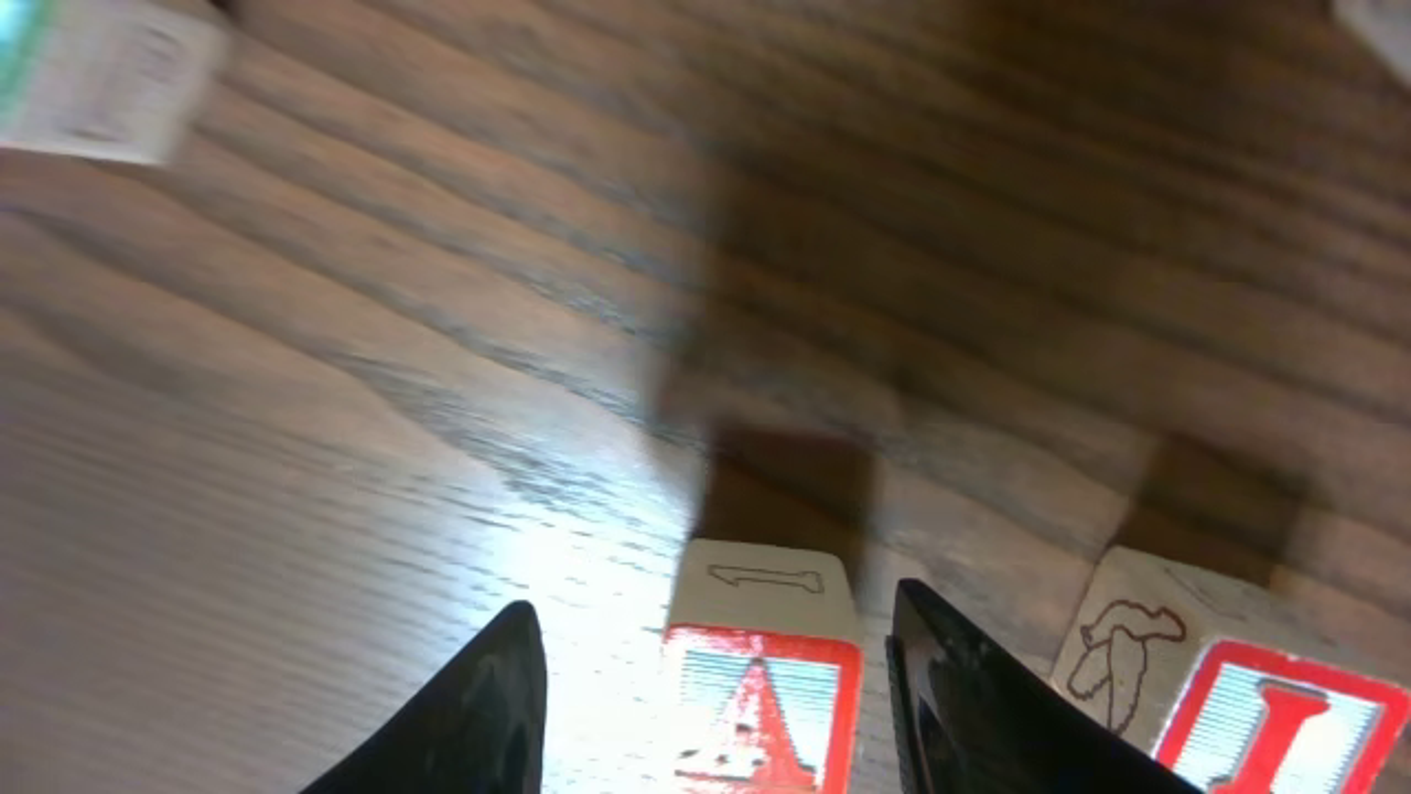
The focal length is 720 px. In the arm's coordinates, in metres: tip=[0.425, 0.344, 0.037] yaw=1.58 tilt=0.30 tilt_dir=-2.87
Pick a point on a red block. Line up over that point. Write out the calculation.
Red block: pixel (761, 695)
Spot straight below the gripper: (702, 625)
Gap right in the picture: about 0.009 m
Gap up in the picture: about -0.011 m
Picture right, in the arm's axes = (cos(yaw), sin(yaw)) = (cos(1.58), sin(1.58)) = (-0.009, 1.000)
Picture up, in the arm's axes = (-sin(yaw), cos(yaw)) = (-1.000, -0.009)
Move = gap right * picture right + gap up * picture up = 0.009 * (-0.009, 1.000) + (-0.011) * (-1.000, -0.009) = (0.011, 0.009) m
Goal = tip + move = (0.425, 0.344) + (0.011, 0.009) = (0.436, 0.353) m
Length of the move = sqrt(0.011^2 + 0.009^2) = 0.014 m
Lined up to begin with (within 0.02 m)? 0.014 < 0.02, so yes
